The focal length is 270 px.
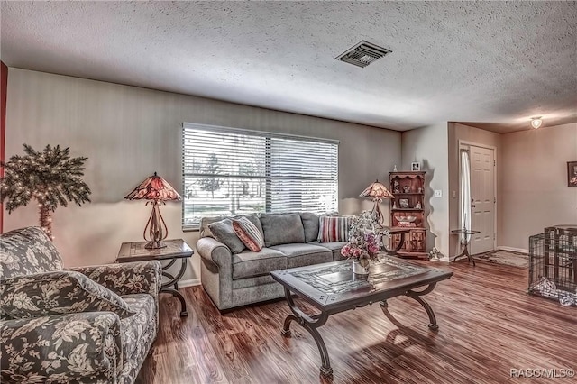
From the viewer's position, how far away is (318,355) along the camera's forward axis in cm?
198

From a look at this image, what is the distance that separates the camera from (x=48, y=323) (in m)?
1.12

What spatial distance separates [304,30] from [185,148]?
2160 mm

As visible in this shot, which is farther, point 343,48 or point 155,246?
point 155,246

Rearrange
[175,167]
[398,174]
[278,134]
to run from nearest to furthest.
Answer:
[175,167], [278,134], [398,174]

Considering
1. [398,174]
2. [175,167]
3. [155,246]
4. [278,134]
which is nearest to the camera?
[155,246]

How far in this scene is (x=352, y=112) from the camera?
423 centimetres

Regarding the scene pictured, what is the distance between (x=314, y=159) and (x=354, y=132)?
1.07 meters

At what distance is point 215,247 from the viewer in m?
2.66

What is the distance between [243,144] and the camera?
12.7 feet

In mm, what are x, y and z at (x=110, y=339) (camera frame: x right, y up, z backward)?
(-782, -647, -1183)

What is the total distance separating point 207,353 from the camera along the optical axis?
200 centimetres

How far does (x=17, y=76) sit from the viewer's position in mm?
2684

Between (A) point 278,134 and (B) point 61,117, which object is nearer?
(B) point 61,117

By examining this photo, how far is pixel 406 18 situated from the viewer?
1899 mm

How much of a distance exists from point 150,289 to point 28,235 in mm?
821

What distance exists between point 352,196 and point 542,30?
325 centimetres

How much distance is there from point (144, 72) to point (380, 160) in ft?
13.8

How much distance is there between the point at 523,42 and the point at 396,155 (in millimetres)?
3376

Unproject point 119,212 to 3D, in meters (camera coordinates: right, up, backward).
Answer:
(-1.95, -0.23, -3.11)

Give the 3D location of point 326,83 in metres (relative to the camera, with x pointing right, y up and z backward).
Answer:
(0.44, 1.24, -3.07)

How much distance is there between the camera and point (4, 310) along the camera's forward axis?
3.72 feet
